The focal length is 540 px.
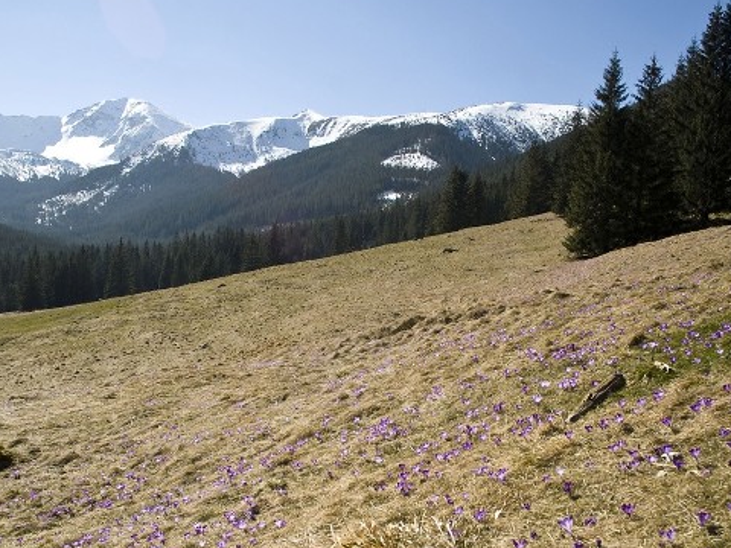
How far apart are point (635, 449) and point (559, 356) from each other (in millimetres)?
4875

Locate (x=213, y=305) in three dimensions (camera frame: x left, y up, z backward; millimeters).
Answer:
(12713, -2849, -46672)

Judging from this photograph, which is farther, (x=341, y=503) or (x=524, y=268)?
(x=524, y=268)

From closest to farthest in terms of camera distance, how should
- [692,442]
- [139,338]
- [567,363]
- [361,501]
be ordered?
[692,442] < [361,501] < [567,363] < [139,338]

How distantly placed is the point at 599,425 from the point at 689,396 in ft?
4.50

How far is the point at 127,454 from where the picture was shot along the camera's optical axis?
1690 cm

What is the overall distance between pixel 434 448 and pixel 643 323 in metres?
5.49

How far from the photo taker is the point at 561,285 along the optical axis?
22292 mm

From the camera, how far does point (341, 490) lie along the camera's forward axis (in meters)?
9.03

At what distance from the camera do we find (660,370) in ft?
28.9

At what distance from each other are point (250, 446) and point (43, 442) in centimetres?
1039

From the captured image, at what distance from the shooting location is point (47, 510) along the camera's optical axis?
1361 cm

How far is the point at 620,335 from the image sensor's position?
436 inches

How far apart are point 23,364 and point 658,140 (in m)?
48.9

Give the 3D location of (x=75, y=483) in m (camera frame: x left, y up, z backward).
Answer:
(8.05, -5.91, -15.16)

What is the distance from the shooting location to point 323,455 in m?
11.4

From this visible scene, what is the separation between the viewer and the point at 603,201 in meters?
38.2

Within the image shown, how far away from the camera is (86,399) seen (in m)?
25.7

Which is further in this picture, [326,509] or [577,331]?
[577,331]

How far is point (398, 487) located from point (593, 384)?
159 inches

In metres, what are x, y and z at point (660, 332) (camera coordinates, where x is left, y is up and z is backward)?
(-5.88, -1.18, -10.25)

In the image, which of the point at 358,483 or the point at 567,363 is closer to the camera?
the point at 358,483

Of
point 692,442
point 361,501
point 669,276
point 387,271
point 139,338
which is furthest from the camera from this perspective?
point 387,271
